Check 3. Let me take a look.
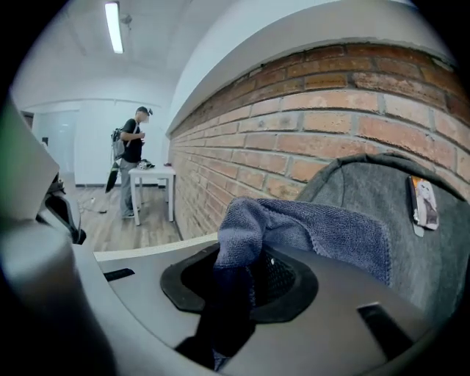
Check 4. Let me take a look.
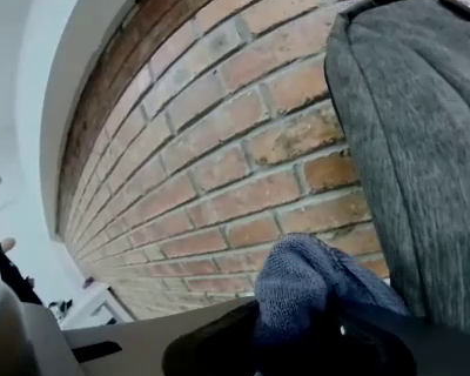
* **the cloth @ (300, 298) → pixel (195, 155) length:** 0.290m
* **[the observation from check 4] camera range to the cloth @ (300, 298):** 0.067m
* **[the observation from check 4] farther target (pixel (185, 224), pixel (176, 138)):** pixel (185, 224)
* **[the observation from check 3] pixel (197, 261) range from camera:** 0.061m
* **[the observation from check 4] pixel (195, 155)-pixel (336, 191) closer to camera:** pixel (336, 191)
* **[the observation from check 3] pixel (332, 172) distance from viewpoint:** 0.122m
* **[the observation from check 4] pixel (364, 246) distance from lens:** 0.205m
